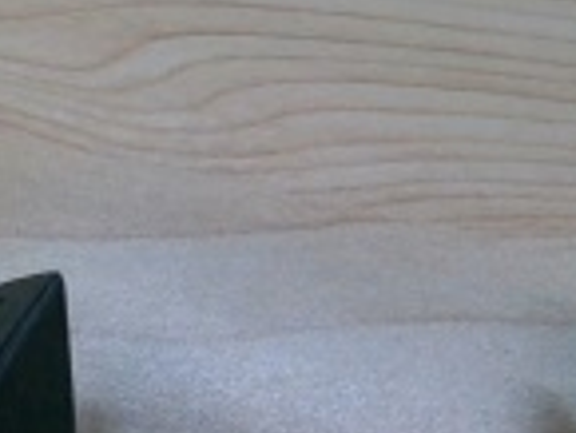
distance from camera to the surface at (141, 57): 5.5 inches
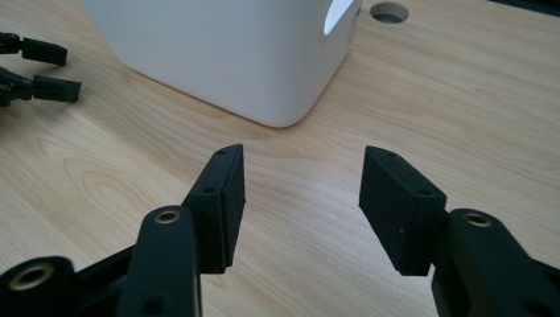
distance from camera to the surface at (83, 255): 9.0 inches
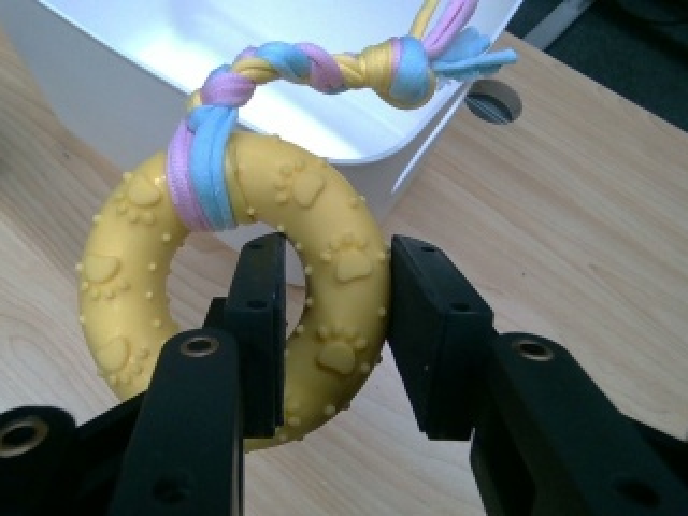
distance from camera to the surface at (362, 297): 3.7 inches
